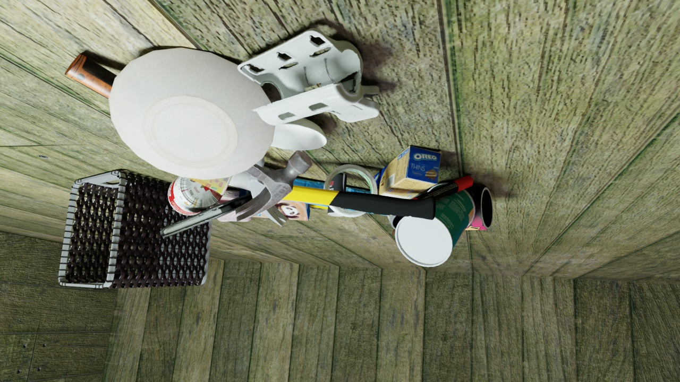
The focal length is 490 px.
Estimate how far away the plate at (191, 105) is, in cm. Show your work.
Edge pixels: (109, 100), (270, 101)
True span across the view ≈ 18.8 cm
Span in pixels = √((270 - 109)² + (101 - 100)²) = 161 px
Depth = focal length × true span / span in pixels = 490 × 18.8 / 161 = 57.2 cm
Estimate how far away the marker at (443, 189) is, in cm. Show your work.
Edge pixels: (413, 199), (471, 176)
True span across the view ≈ 10.7 cm
Span in pixels = √((471 - 413)² + (199 - 176)²) = 62 px
Depth = focal length × true span / span in pixels = 490 × 10.7 / 62 = 84.6 cm
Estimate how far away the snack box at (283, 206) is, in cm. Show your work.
Edge pixels: (239, 196), (310, 211)
True span across the view ≈ 16.4 cm
Span in pixels = √((310 - 239)² + (211 - 196)²) = 73 px
Depth = focal length × true span / span in pixels = 490 × 16.4 / 73 = 110.1 cm
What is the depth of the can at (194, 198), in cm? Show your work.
Edge pixels: (167, 191), (224, 193)
True span across the view ≈ 11.3 cm
Span in pixels = √((224 - 167)² + (193 - 191)²) = 57 px
Depth = focal length × true span / span in pixels = 490 × 11.3 / 57 = 97.1 cm
